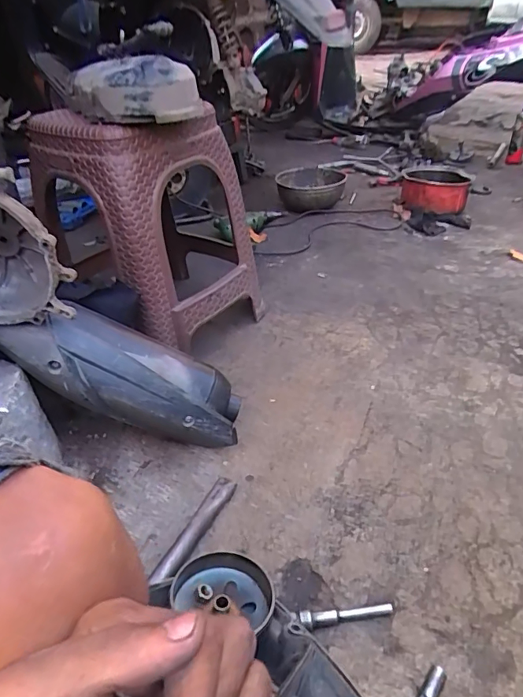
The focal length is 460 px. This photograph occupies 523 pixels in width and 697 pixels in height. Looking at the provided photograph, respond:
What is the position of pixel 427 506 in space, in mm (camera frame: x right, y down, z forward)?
(238, 226, 659)

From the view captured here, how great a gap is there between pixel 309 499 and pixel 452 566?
20.4cm

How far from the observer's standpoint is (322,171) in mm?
1685

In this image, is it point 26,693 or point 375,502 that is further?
point 375,502

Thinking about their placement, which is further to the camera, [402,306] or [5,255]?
[402,306]

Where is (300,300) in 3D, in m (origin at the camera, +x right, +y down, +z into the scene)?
(0.096, -0.119, 1.131)

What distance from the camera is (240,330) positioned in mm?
1066

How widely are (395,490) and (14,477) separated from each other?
0.59 m

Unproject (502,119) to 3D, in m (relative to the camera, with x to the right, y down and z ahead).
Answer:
(1.122, -1.067, 2.137)

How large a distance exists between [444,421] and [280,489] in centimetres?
31.2

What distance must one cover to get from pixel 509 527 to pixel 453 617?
160 mm

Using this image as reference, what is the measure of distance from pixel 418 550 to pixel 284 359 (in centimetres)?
46.0

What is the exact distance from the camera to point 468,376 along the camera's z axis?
87.1 cm

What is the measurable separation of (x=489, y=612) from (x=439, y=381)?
40.9 cm

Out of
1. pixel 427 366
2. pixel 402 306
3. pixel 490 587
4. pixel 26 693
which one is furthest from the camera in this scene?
pixel 402 306

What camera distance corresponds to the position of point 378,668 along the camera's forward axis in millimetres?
514

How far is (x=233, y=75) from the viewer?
1684 mm

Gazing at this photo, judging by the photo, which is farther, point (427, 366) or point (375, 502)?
point (427, 366)

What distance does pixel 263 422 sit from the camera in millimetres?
816

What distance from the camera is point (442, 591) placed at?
573 millimetres

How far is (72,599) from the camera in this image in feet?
0.60

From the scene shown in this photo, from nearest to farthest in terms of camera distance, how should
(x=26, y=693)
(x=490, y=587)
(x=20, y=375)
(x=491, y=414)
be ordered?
(x=26, y=693)
(x=490, y=587)
(x=20, y=375)
(x=491, y=414)

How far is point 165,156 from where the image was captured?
2.561 feet
